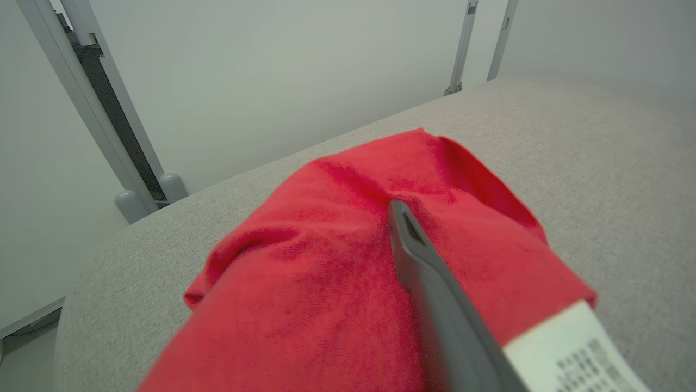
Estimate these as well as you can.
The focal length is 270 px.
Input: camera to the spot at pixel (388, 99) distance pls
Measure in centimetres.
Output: Approx. 86.5 cm.
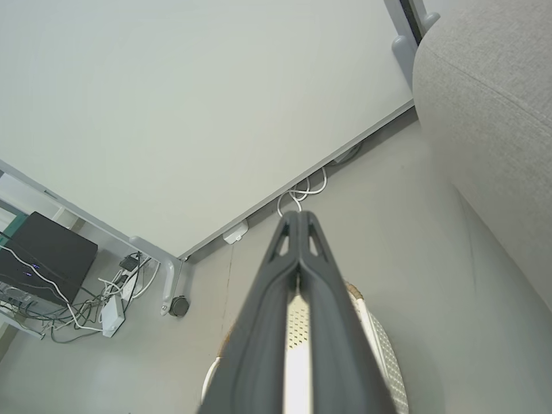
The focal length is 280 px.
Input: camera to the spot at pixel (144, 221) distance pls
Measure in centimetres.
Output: Approx. 92.0 cm.
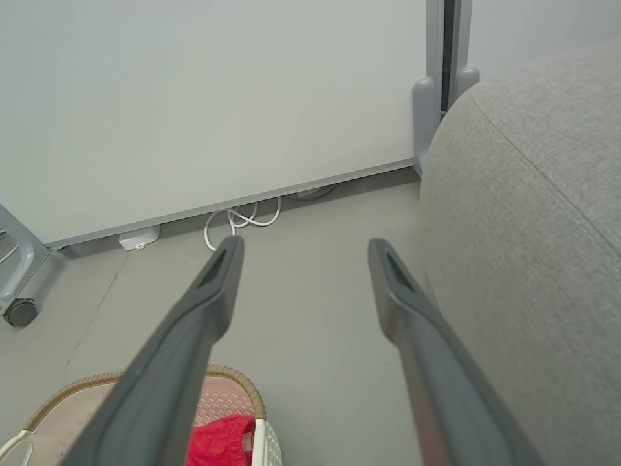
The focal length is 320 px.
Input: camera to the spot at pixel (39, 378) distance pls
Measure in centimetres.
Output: Approx. 58.1 cm.
